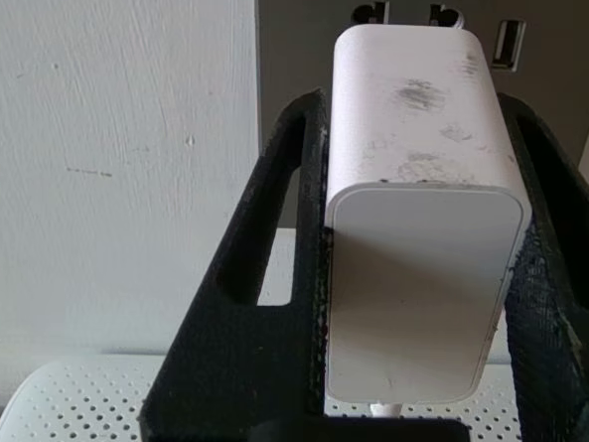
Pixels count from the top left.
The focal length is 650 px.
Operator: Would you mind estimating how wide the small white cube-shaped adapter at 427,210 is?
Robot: 27 millimetres.
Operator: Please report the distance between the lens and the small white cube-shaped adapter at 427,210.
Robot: 83 millimetres.
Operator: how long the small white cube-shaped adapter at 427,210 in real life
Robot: 66 millimetres.
